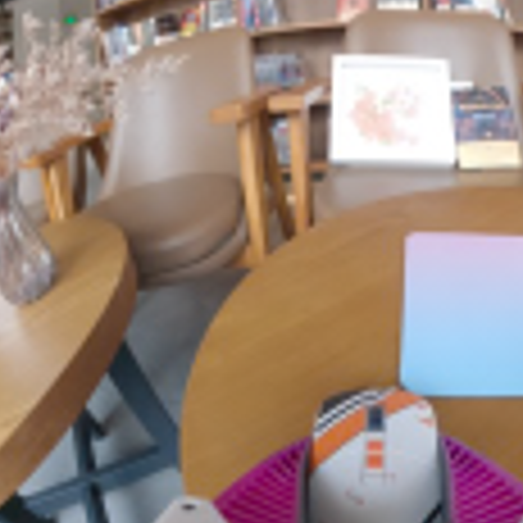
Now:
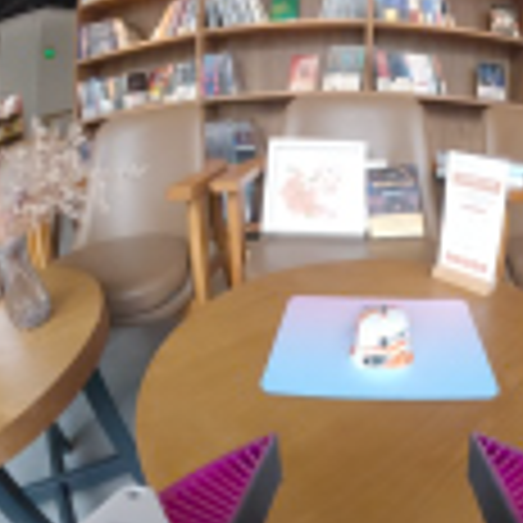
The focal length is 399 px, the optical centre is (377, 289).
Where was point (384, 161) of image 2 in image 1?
[468, 82]
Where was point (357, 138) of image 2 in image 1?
[436, 56]
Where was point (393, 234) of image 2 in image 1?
[485, 164]
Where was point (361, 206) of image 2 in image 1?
[448, 132]
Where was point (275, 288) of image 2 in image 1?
[381, 222]
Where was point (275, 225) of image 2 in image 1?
[344, 153]
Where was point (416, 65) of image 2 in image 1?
out of view
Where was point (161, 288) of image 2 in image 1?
[206, 235]
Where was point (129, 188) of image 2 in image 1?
[163, 124]
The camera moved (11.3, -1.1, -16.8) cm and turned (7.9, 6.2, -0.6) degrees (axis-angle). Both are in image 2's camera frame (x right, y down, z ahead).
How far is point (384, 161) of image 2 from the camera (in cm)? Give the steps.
Match in image 1: (468, 82)
Lens distortion: too large to triangulate
Depth ≈ 113.9 cm
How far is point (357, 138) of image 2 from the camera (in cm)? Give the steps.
Match in image 1: (436, 56)
Lens distortion: too large to triangulate
Depth ≈ 113.1 cm
